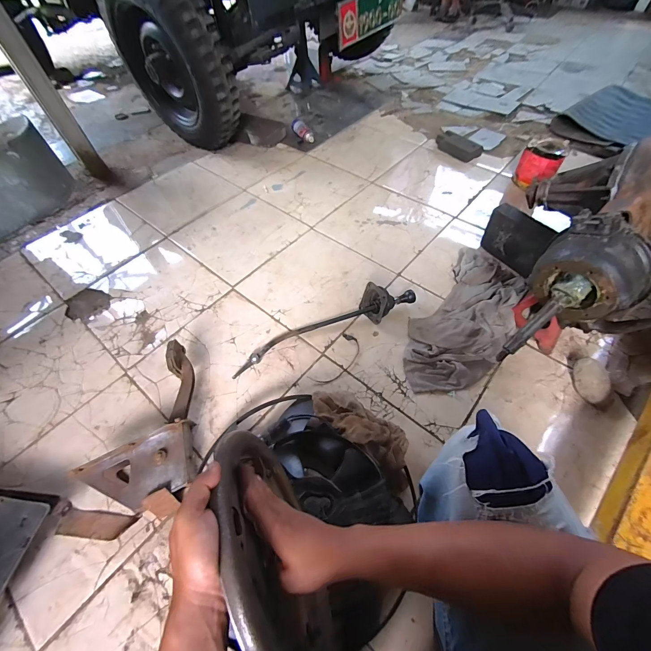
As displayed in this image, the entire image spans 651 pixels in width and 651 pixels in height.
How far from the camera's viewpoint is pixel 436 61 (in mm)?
1957

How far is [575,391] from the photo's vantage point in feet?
2.607

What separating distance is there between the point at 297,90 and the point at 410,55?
851 mm

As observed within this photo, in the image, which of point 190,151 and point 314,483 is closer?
point 314,483

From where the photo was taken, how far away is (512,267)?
3.389 ft

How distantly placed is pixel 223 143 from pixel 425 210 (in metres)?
0.929

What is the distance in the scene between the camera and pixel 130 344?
3.039 feet

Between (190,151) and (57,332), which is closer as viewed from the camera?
(57,332)

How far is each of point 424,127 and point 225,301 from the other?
133.5 cm

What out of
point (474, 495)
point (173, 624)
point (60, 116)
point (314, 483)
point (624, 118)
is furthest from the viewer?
point (624, 118)

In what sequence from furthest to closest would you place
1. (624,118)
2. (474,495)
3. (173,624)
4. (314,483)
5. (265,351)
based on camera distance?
(624,118) > (265,351) > (314,483) > (474,495) > (173,624)

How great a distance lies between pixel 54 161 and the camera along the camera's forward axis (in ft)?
1.624

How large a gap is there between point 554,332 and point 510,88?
1.670 m

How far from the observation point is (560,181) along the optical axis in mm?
869

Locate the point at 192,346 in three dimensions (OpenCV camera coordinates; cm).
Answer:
(-39.3, 6.1, 91.8)

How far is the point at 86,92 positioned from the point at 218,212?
1480 mm

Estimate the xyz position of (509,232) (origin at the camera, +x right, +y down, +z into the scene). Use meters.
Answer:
(0.586, -0.298, 0.992)

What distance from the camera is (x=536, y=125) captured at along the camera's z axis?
149.1 cm

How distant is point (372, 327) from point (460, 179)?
84.1 cm

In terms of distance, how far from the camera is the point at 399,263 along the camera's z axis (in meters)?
1.080

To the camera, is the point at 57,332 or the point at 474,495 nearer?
the point at 474,495

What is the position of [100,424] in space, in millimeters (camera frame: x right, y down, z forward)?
(-569, 250, 789)

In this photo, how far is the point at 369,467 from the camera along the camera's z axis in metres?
0.610
